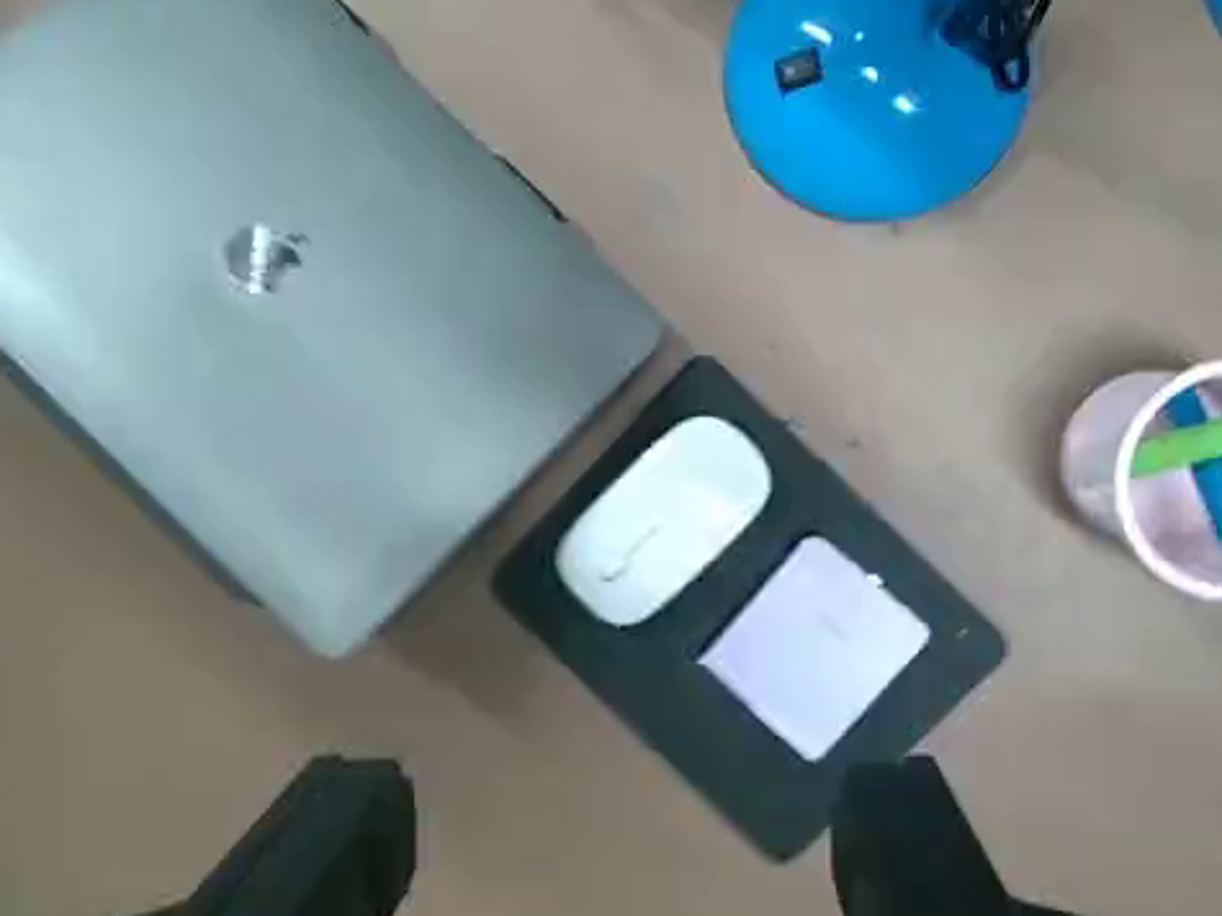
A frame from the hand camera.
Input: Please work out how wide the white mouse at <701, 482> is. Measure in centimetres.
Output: 5.9 cm
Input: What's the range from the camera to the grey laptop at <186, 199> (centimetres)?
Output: 43.9 cm
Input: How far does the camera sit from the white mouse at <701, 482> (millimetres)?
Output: 461 mm
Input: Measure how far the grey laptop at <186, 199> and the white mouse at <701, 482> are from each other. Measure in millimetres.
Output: 262 mm
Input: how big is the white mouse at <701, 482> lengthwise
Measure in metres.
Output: 0.111 m
